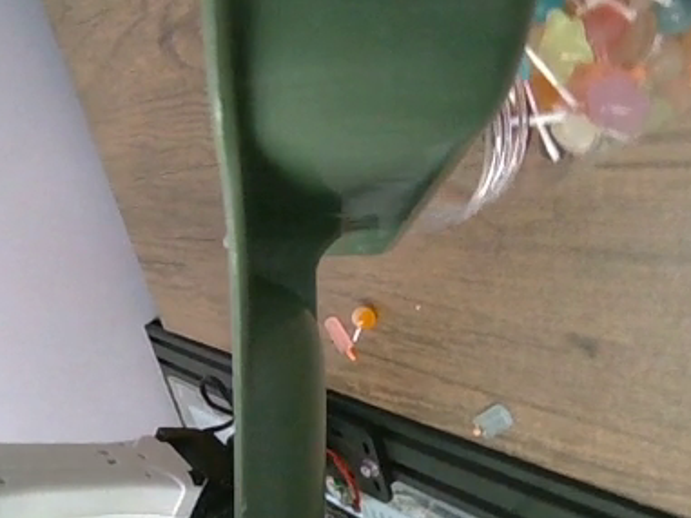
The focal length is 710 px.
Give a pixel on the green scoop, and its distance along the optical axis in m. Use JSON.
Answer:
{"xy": [367, 22], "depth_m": 0.066}

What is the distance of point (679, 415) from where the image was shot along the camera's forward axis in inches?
13.01

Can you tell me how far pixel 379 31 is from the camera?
0.217 feet

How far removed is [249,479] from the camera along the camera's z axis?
74 millimetres

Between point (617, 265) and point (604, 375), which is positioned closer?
point (617, 265)

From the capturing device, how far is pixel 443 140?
0.075 meters

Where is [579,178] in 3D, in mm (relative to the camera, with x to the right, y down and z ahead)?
(100, -34, 321)

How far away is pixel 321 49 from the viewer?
0.066 meters

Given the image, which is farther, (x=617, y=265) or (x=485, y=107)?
(x=617, y=265)

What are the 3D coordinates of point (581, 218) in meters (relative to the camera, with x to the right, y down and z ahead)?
(0.104, -0.017, 0.327)

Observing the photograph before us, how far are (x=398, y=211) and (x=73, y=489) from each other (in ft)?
1.269

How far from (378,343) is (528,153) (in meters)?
0.252

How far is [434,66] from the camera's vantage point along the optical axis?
0.069 m

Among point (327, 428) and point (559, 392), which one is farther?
point (327, 428)

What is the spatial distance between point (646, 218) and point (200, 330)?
0.487 metres

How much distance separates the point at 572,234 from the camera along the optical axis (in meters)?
0.334

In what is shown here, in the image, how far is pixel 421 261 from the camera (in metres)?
0.418

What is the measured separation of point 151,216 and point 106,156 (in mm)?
84
